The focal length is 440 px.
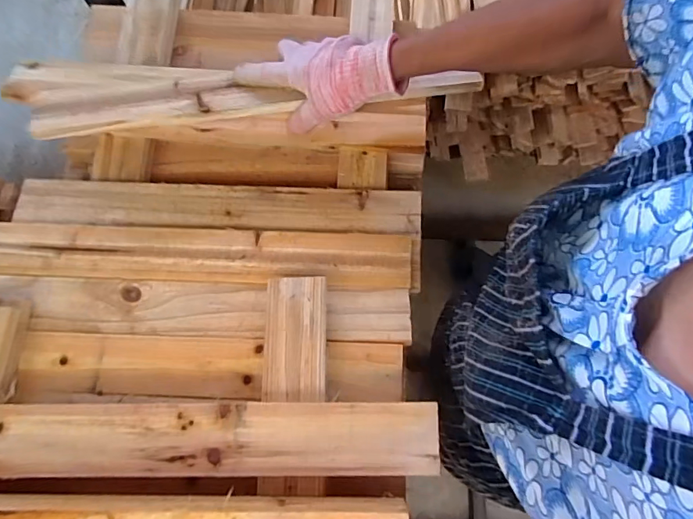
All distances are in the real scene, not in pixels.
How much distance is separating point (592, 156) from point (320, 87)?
1.03 meters

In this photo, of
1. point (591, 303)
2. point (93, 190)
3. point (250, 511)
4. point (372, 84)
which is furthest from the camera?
point (93, 190)

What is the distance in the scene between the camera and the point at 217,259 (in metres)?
0.51

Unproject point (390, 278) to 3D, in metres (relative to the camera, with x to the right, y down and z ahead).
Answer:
(0.050, 0.021, 0.500)

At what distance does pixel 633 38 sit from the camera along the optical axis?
0.33m

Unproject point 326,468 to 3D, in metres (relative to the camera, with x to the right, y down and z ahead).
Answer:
(-0.018, 0.188, 0.408)

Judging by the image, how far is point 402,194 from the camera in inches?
21.20

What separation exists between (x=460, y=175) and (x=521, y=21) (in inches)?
41.71

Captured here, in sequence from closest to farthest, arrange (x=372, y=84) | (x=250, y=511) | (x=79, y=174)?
1. (x=250, y=511)
2. (x=372, y=84)
3. (x=79, y=174)

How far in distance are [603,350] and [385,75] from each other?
0.32m

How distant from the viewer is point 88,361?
489 millimetres

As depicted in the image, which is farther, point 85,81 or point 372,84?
point 85,81

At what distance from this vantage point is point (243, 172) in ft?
2.00

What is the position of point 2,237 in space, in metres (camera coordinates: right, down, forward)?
(-0.399, -0.026, 0.529)

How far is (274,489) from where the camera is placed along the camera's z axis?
417 mm

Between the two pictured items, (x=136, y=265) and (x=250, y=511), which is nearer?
(x=250, y=511)

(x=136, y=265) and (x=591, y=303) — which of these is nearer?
(x=591, y=303)

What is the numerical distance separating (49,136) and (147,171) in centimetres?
13.5

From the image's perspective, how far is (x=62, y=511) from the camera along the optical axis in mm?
368

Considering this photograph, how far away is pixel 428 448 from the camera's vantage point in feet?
1.34

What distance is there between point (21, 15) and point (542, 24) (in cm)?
204.7

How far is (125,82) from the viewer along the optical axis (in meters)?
0.52

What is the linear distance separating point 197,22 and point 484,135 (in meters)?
0.82
